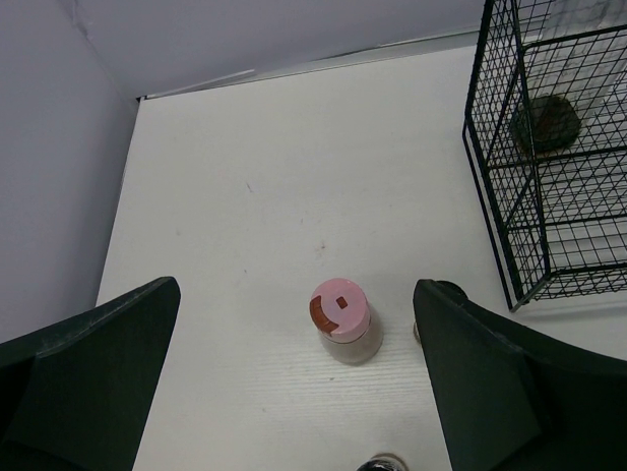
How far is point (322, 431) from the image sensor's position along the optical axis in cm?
37.4

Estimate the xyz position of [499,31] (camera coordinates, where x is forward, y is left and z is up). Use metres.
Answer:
(0.343, -0.161, 0.177)

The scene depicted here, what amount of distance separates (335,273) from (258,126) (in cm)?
24.9

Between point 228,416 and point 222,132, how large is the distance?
373mm

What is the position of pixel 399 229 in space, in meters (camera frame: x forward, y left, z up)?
(0.449, -0.097, 0.007)

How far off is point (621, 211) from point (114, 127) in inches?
26.00

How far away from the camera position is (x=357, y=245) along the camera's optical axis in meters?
0.45

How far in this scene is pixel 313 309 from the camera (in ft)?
1.04

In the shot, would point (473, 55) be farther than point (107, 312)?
Yes

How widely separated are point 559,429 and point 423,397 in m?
0.33

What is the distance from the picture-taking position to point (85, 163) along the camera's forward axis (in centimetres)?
53.6

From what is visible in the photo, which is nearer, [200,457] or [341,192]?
[200,457]

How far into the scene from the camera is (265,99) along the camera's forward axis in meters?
0.58

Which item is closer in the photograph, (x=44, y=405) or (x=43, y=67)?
(x=44, y=405)

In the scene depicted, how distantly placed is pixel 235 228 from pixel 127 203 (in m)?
0.17

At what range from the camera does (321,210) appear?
18.89 inches

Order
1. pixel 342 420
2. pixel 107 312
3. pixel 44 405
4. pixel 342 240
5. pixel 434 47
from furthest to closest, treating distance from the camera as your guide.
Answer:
pixel 434 47 → pixel 342 240 → pixel 342 420 → pixel 107 312 → pixel 44 405

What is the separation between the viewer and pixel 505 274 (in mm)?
403

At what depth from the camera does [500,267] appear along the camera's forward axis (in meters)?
0.41

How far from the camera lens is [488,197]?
412 millimetres

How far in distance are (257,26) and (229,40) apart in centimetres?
4.7

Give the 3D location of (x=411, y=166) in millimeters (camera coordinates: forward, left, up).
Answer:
(482, -118, 84)

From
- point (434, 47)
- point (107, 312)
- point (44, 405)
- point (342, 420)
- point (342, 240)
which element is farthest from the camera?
point (434, 47)
